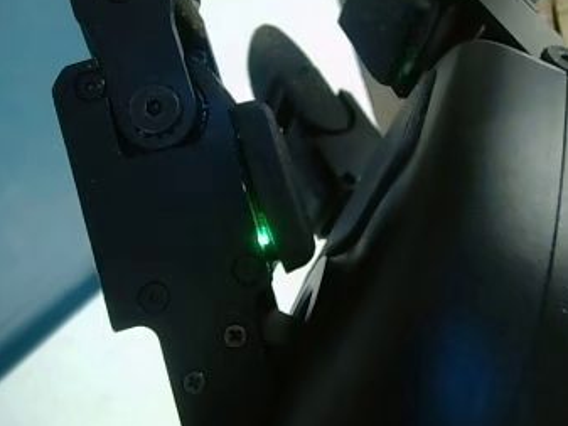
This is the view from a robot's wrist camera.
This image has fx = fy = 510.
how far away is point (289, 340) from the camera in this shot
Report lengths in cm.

In camera coordinates, point (289, 340) has a depth of 7.5 centimetres.

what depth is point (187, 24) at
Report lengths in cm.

Measured from the camera, point (187, 24) is 7.9 centimetres away.

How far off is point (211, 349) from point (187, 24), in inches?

The estimated distance from point (211, 349) to point (187, 24) is 2.0 inches.

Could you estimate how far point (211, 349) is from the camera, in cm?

The distance from the camera to point (211, 349) is 7.5 centimetres.

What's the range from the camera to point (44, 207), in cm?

Along the camera's viewing axis, point (44, 207) is 25.2 centimetres out.

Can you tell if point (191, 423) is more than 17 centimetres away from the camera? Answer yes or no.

no

